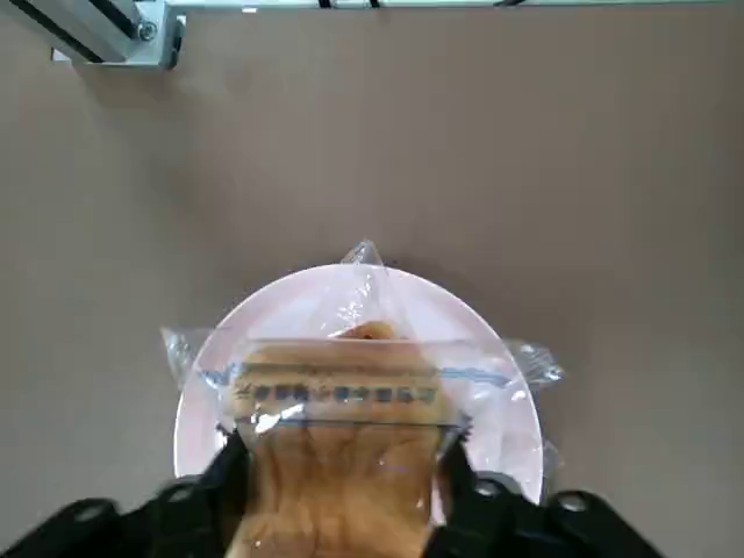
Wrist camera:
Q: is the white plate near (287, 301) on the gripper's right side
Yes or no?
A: No
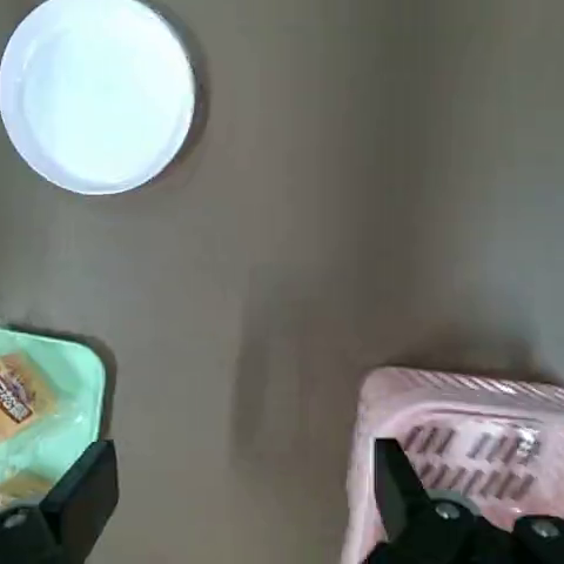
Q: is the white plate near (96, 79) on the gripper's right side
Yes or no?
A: No
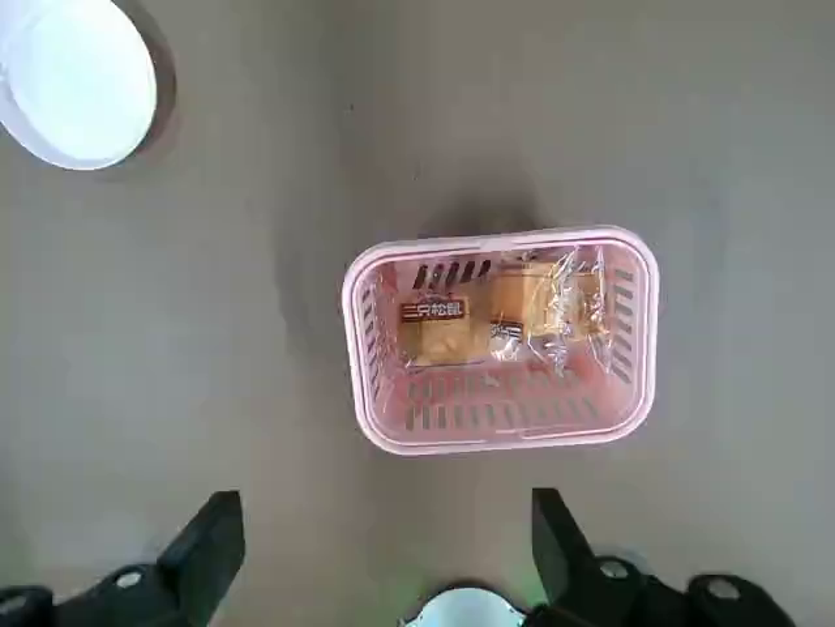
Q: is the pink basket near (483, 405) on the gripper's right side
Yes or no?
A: Yes
